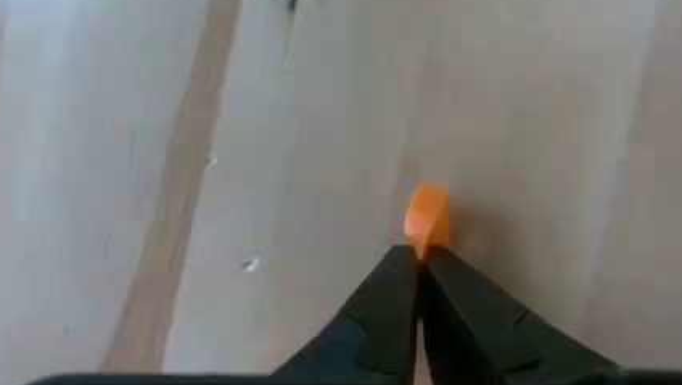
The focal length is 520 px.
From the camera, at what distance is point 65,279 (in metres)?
0.130

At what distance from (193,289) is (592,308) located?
0.282 ft

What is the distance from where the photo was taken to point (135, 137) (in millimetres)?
124

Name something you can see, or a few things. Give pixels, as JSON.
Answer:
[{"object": "orange rubber band", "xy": [425, 216]}]

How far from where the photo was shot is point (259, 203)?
117 mm

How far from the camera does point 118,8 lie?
4.91 inches

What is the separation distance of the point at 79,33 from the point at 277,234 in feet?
0.225

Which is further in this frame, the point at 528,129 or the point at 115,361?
the point at 115,361

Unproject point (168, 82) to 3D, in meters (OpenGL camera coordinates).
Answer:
(-0.040, 0.025, -0.122)

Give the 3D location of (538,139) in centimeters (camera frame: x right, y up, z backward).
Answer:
(4.0, 1.1, -10.3)

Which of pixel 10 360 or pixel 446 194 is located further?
pixel 10 360

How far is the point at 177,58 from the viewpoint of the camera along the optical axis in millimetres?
121

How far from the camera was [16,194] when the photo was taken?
5.21 inches

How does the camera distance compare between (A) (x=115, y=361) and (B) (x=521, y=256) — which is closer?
(B) (x=521, y=256)

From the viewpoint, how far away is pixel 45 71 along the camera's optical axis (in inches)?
5.10

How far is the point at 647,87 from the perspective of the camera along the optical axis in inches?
3.85

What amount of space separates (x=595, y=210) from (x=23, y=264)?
0.133m

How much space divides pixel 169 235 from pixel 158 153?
0.063ft
